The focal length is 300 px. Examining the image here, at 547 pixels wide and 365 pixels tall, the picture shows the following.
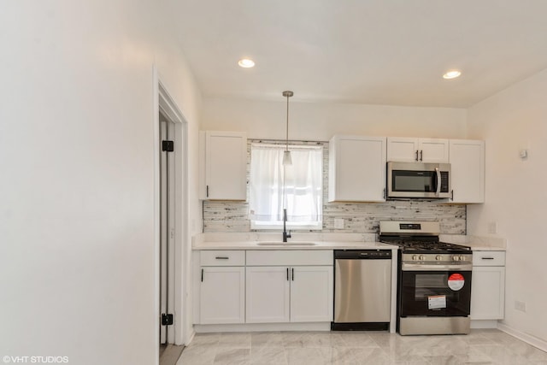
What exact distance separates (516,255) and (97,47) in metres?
3.95

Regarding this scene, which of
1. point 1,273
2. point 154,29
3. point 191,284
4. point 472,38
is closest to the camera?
point 1,273

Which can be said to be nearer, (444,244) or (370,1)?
(370,1)

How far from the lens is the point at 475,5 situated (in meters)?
1.91

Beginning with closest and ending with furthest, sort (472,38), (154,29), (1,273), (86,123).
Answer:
(1,273)
(86,123)
(154,29)
(472,38)

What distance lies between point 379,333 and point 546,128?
2.56 meters

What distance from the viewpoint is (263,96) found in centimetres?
360

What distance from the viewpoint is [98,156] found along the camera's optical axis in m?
1.08

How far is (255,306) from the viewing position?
3080 millimetres

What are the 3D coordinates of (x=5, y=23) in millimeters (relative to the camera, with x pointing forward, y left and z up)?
(677, 602, 357)

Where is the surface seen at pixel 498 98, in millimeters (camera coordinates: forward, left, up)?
(3391, -2537, 943)

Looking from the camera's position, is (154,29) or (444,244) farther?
(444,244)

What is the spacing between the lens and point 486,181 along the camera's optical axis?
11.7 feet

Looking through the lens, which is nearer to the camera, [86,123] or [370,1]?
[86,123]

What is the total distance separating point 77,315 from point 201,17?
1919 millimetres

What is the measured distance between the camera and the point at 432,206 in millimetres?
3891

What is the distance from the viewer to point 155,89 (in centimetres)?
174

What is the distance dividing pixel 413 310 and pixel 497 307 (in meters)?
0.98

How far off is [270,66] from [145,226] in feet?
6.27

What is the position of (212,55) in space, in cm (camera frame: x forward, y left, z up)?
(262, 53, 110)

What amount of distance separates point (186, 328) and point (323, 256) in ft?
4.93

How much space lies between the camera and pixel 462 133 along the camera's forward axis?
13.0 ft

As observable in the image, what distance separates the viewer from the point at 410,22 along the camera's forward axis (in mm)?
2100
